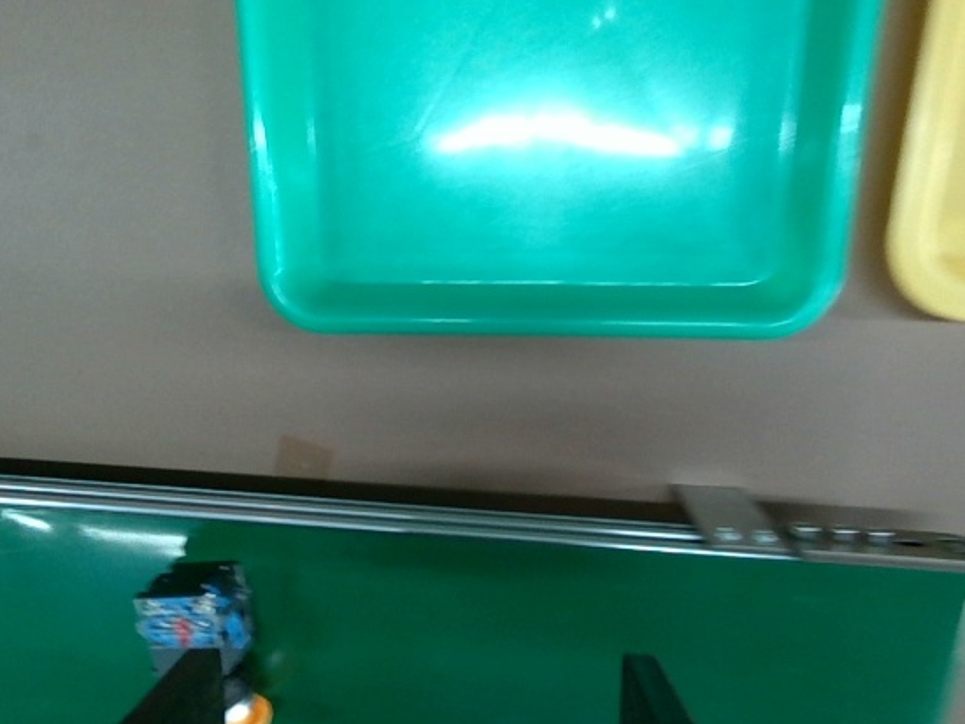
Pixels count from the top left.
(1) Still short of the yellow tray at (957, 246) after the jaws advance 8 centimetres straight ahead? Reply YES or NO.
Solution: YES.
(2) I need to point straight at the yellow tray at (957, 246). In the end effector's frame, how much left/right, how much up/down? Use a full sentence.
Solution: Aligning the claw with the yellow tray at (957, 246) in the end effector's frame takes 22.4 centimetres to the right and 12.1 centimetres up.
